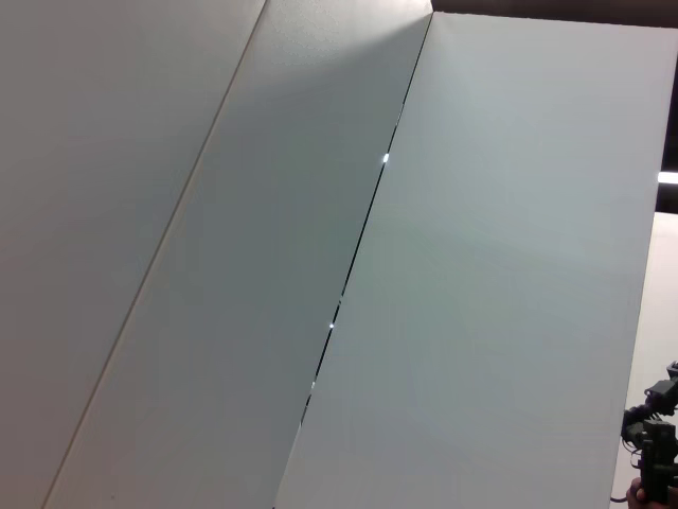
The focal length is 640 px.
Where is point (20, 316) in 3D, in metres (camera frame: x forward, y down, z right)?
(0.463, 0.042, -0.221)

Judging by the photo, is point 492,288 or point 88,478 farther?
point 492,288

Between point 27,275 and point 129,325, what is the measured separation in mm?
120

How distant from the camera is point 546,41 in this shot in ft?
3.478

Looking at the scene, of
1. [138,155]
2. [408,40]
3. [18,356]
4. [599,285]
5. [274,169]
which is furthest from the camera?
[408,40]

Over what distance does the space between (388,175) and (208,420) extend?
50.5 cm

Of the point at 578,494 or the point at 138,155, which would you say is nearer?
the point at 138,155

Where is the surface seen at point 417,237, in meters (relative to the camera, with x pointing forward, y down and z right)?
(0.977, -0.031, 0.130)

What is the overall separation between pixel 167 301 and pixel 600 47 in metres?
0.809

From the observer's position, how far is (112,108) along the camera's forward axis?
51.0cm

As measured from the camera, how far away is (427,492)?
0.832 metres

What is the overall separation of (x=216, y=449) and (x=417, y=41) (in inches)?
28.85

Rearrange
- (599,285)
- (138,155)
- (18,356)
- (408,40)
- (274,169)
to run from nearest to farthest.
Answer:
(18,356) < (138,155) < (274,169) < (599,285) < (408,40)

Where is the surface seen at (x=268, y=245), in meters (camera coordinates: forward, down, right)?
(0.755, -0.014, -0.074)

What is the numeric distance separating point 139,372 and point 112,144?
8.14 inches

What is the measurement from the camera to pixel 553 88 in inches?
40.24

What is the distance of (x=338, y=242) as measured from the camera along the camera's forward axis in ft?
3.043

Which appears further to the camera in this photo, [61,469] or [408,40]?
[408,40]

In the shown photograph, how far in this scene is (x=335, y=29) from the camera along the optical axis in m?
0.820

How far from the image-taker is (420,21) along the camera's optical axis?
1.083 m

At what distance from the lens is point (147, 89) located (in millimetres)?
541

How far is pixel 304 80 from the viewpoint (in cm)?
77.1

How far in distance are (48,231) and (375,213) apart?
23.85 inches
